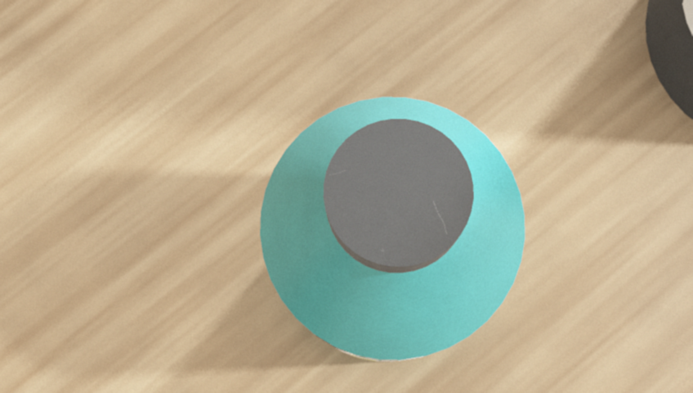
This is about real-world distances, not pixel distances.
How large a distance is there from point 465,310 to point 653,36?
16.8 centimetres

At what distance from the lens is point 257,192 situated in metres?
0.34

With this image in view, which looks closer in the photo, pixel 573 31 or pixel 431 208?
pixel 431 208

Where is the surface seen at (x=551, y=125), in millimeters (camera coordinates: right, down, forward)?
(74, -26, 343)

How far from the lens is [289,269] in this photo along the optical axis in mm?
223

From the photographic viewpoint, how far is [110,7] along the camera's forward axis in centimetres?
35.5

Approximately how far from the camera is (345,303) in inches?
8.48

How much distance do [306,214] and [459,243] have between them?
0.04 m

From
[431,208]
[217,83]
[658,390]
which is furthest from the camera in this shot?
[217,83]

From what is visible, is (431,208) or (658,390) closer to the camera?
(431,208)

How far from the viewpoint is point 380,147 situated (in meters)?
0.19

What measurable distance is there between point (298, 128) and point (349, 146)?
157mm

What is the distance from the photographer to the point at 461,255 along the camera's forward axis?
209 millimetres

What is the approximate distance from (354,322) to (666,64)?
0.582 feet

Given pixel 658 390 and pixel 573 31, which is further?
pixel 573 31

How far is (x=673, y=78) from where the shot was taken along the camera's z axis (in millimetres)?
334

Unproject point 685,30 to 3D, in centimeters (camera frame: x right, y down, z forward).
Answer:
(11.1, -5.4, 31.1)

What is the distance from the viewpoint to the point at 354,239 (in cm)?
18.7

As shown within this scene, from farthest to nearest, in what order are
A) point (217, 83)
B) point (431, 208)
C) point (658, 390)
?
point (217, 83) → point (658, 390) → point (431, 208)

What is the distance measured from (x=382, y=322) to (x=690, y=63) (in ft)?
0.54

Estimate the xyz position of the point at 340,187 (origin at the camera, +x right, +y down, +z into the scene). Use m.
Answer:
(-0.001, -0.002, 0.188)

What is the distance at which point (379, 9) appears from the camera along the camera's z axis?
353 millimetres

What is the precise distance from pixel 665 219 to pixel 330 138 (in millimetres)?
164
